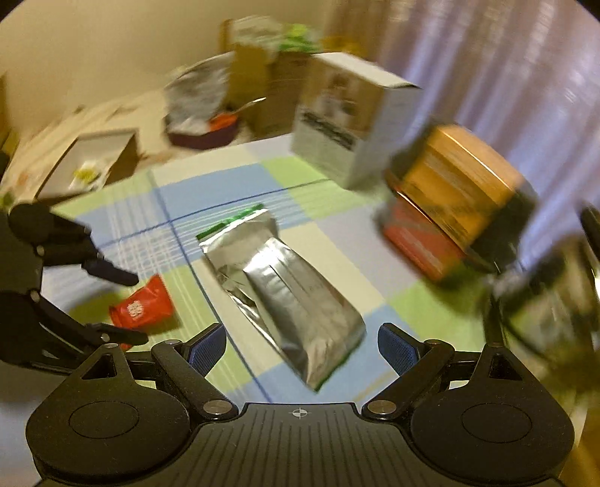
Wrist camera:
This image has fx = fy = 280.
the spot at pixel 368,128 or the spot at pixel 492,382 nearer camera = The spot at pixel 492,382
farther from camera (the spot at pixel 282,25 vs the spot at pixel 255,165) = The spot at pixel 282,25
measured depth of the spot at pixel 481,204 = 9.4 inches
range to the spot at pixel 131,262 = 10.7 inches
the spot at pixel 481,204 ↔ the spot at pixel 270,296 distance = 8.9 inches
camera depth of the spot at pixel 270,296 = 9.6 inches
